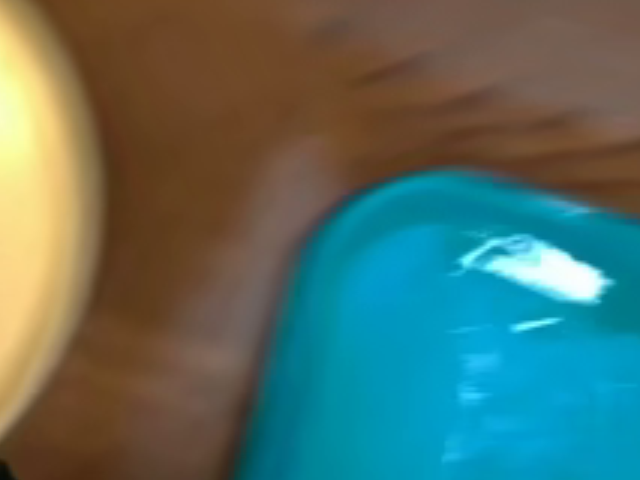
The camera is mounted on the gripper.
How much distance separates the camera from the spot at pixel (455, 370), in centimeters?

33 cm, roughly.

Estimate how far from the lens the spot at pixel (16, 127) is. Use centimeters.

Estimated at 32 cm.

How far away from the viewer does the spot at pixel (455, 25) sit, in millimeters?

The spot at pixel (455, 25) sits about 354 mm away.

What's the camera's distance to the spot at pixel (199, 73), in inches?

It's roughly 13 in from the lens.

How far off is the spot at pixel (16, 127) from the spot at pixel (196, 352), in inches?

I get 4 in.

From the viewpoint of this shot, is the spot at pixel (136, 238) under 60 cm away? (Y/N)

Y

